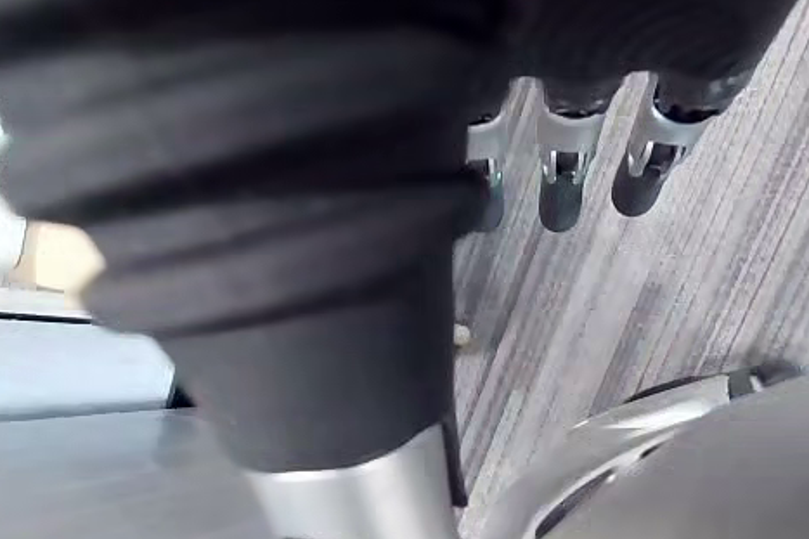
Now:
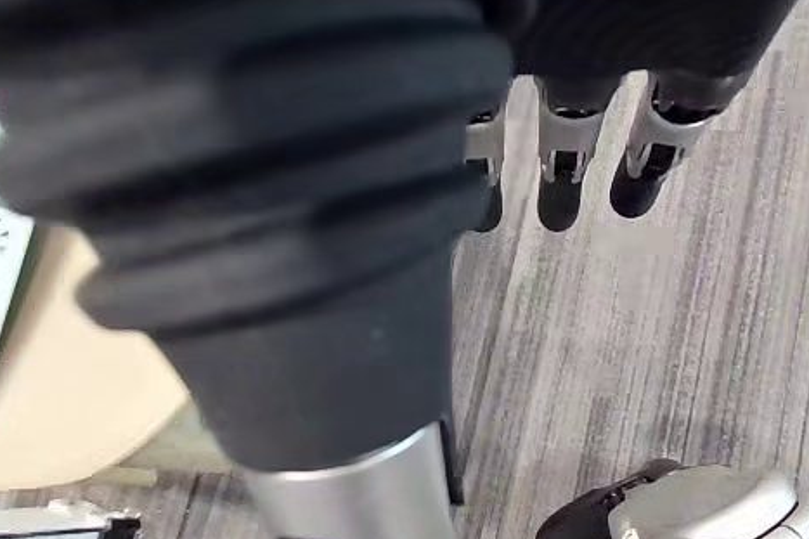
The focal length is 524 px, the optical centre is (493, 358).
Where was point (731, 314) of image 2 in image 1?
out of view
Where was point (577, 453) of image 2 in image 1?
[616, 338]
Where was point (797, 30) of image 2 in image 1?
out of view
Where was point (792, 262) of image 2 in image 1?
out of view
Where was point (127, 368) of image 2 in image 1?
hidden
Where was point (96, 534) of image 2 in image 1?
hidden
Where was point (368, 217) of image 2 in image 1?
on the gripper
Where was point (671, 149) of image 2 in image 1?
on the gripper
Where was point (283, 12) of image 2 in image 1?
on the gripper
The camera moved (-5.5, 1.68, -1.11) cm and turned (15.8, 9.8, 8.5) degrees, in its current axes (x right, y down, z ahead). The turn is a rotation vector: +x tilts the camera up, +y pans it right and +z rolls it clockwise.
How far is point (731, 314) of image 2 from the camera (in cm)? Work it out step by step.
Same point in image 1: out of view, so can't triangulate
Estimated depth ≈ 59.6 cm
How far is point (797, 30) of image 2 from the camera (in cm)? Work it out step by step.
Same point in image 1: out of view, so can't triangulate
Estimated depth ≈ 65.5 cm
